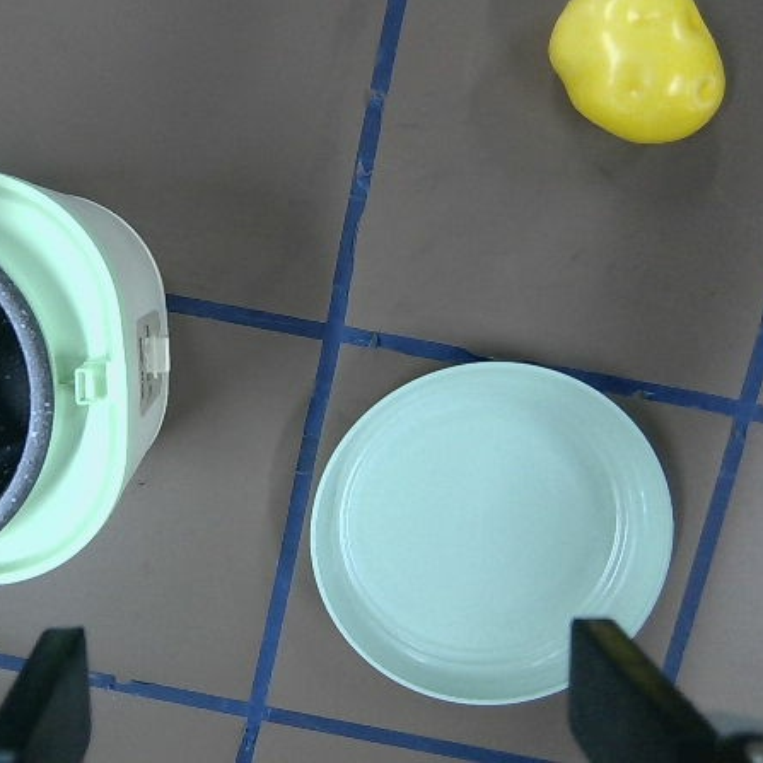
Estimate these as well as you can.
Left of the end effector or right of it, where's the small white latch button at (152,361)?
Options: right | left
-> left
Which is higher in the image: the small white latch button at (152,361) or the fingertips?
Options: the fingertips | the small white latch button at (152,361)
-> the small white latch button at (152,361)
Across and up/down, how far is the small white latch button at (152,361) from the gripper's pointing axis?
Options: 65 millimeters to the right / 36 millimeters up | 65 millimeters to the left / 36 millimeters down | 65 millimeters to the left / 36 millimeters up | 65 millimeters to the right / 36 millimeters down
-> 65 millimeters to the left / 36 millimeters up
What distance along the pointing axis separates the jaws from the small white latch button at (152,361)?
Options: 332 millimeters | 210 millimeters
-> 210 millimeters
